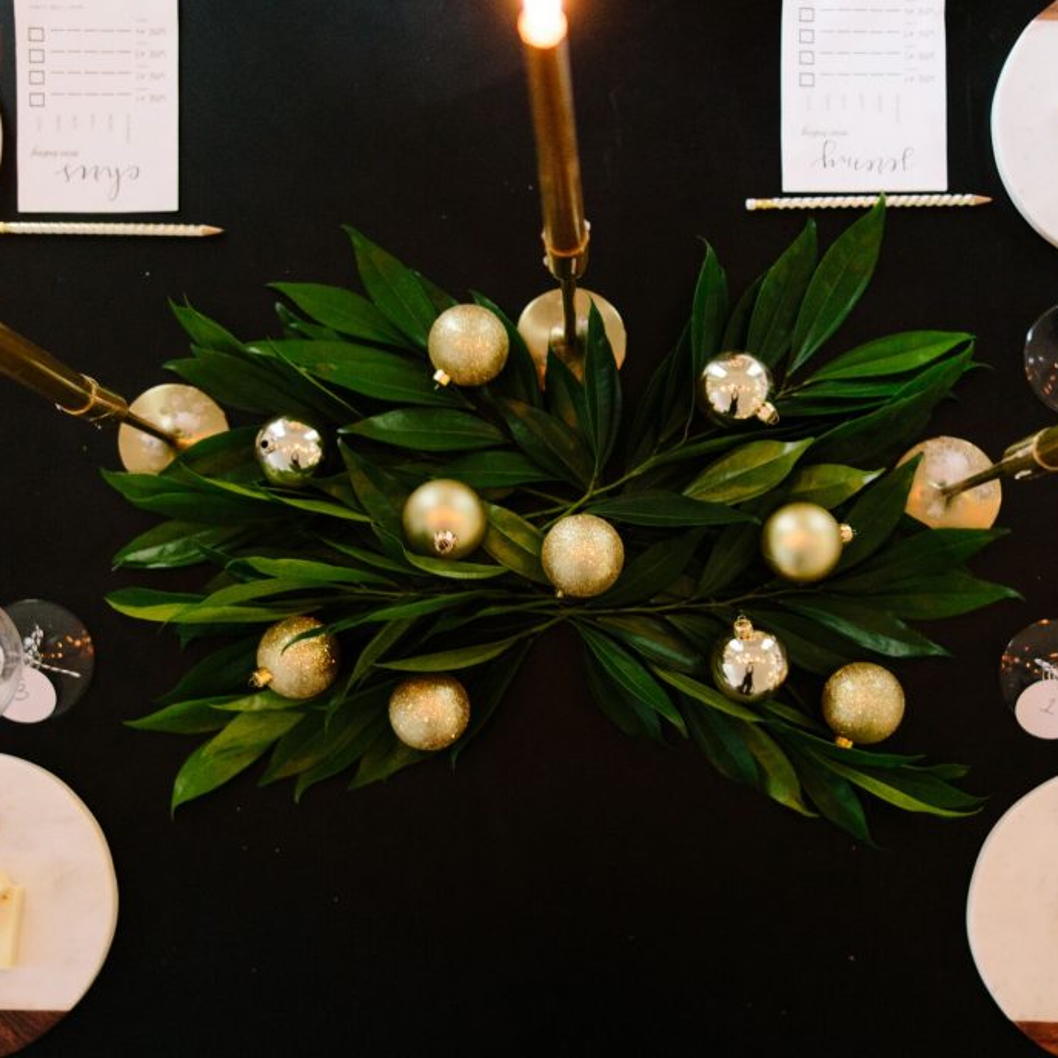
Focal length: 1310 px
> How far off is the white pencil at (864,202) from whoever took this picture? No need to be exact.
About 0.97m.
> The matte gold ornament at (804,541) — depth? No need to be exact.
About 0.87m.
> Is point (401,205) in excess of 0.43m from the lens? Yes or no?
Yes.
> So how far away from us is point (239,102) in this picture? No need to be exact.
About 0.99m.
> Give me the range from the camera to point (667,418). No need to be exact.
About 0.93m.
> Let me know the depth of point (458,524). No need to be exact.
About 0.87m.
